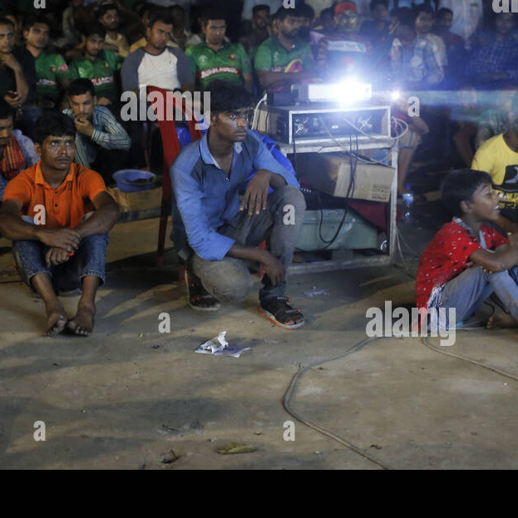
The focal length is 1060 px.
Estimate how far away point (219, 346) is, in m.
5.469
